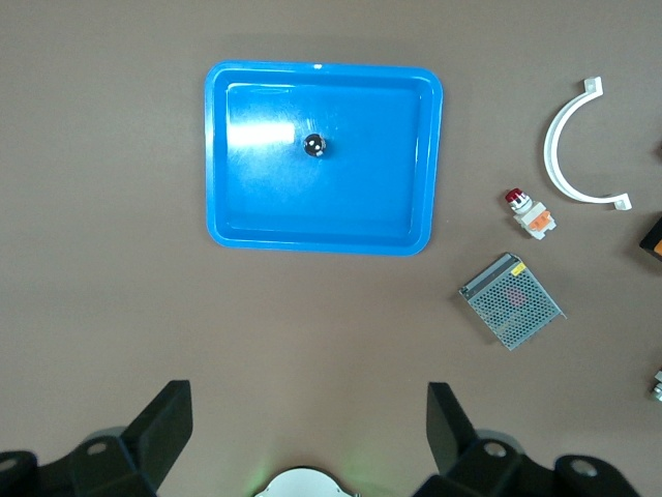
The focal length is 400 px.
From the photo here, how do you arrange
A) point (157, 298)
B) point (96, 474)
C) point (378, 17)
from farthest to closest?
point (157, 298) > point (378, 17) > point (96, 474)

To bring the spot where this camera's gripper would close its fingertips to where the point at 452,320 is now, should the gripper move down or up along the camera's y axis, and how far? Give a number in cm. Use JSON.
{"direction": "down", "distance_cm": 4.7}

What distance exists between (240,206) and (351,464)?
487 mm

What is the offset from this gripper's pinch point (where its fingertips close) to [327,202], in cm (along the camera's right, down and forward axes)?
(0.0, -13.9, 44.9)

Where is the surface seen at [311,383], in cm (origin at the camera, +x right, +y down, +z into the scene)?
(-3.8, 22.0, 67.6)

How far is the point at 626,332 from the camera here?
64.8 cm

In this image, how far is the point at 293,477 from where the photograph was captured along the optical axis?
0.70 meters

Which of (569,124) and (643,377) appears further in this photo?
(643,377)

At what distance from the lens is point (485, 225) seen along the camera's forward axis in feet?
2.02

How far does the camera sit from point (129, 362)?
26.54 inches

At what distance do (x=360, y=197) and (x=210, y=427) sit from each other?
18.63 inches

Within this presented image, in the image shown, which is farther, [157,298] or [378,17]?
[157,298]

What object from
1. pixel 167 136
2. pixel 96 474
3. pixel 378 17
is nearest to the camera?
pixel 96 474

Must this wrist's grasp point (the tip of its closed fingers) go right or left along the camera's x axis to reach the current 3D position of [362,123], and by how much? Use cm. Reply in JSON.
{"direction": "right", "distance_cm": 5.2}

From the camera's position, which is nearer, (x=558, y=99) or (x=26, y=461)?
(x=26, y=461)

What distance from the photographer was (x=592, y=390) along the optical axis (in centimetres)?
67.0

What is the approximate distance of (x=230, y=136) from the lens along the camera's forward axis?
0.59 m

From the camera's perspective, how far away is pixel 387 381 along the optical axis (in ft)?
2.21

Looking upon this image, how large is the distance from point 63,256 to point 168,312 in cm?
18.7

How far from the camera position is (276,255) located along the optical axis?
24.85 inches

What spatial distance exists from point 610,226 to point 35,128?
88.8 cm

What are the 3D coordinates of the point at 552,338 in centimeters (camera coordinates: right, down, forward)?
(35.8, 13.9, 65.2)

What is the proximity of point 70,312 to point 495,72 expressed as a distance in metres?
0.76

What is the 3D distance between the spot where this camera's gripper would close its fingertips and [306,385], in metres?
0.54

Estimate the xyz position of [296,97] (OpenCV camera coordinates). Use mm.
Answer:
(-55, -226, 582)

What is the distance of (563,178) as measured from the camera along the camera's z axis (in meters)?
0.58

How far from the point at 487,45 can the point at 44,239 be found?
2.410 feet
